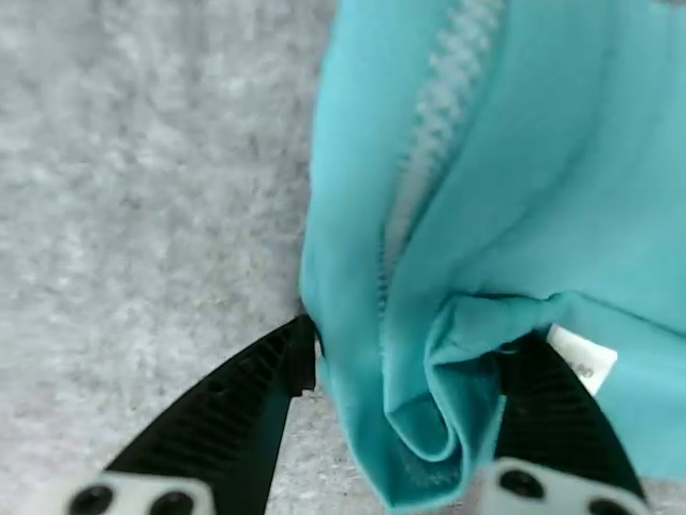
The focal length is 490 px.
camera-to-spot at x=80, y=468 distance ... 17.7 centimeters
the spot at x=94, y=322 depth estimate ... 11.8 centimeters
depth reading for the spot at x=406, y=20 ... 6.9 centimeters
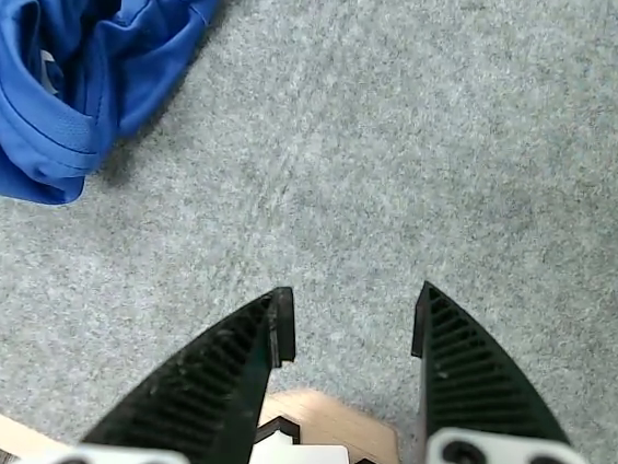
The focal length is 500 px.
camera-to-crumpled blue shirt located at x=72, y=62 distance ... 21.1 centimeters
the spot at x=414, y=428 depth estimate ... 27.4 centimeters
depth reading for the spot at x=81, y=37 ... 20.5 centimeters
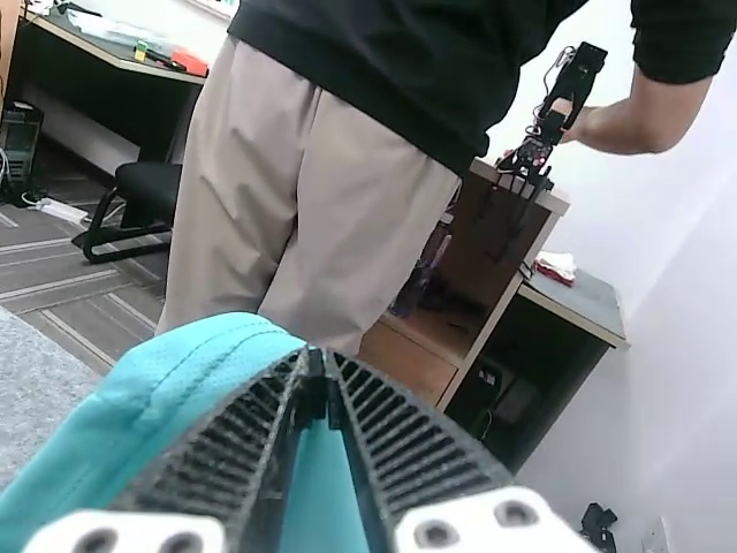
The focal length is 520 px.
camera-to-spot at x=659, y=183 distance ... 95.2 centimeters
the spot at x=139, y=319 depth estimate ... 106.4 centimeters
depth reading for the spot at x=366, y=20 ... 42.5 centimeters
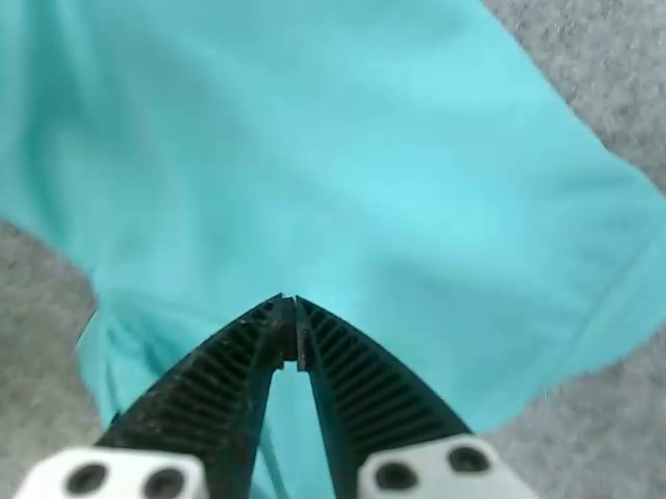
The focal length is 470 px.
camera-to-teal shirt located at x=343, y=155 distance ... 16.3 centimeters
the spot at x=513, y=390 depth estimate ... 18.7 centimeters
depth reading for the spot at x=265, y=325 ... 11.7 centimeters
